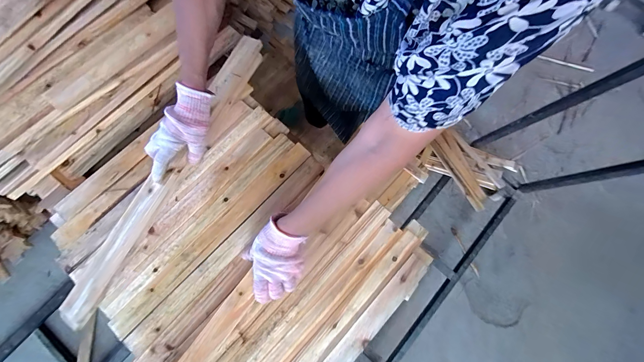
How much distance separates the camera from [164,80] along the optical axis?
644 mm

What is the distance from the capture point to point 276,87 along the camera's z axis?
143.9cm

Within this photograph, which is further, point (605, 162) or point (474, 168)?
point (605, 162)

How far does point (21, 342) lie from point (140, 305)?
1728 mm

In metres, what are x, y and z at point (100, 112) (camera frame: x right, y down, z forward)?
(-0.459, -0.141, 0.581)

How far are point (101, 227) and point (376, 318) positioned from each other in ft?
1.879

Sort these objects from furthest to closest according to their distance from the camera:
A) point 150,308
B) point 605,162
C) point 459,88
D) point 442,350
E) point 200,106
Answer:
point 605,162, point 442,350, point 150,308, point 200,106, point 459,88

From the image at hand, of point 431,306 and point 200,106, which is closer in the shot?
point 200,106

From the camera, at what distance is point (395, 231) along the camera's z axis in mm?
580

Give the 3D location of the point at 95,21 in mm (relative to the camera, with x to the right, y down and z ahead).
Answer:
(-433, -306, 536)

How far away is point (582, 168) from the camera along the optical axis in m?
2.001

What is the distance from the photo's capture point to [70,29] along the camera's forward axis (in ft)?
1.678

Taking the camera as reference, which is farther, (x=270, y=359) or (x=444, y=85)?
(x=270, y=359)

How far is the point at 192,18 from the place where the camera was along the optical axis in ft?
1.356

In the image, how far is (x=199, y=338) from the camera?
0.493 meters

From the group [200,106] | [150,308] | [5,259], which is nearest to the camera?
[200,106]

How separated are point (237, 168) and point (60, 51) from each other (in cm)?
39.0

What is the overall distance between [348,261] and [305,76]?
540 mm

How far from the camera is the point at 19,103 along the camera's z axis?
1.747 feet

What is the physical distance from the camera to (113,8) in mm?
546

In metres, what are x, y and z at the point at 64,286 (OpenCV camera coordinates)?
(-1.449, 0.594, 1.578)

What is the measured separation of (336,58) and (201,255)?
51.9 cm

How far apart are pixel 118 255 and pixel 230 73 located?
0.384 meters
